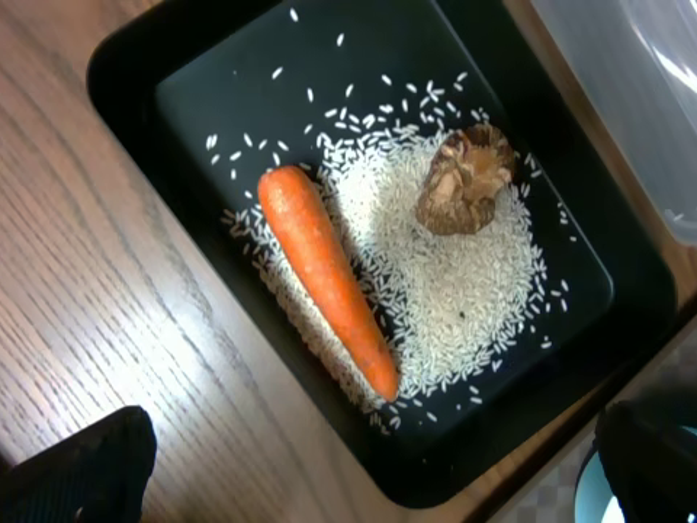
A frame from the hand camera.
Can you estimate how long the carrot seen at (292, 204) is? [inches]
Roughly 5.2 inches at its longest.
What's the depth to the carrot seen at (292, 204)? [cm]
That's 22.6 centimeters.
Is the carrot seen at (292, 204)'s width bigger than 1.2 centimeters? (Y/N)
Y
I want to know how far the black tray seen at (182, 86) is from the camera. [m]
About 0.245 meters from the camera.
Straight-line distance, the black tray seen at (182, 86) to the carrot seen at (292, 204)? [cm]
Approximately 9.1 centimeters.
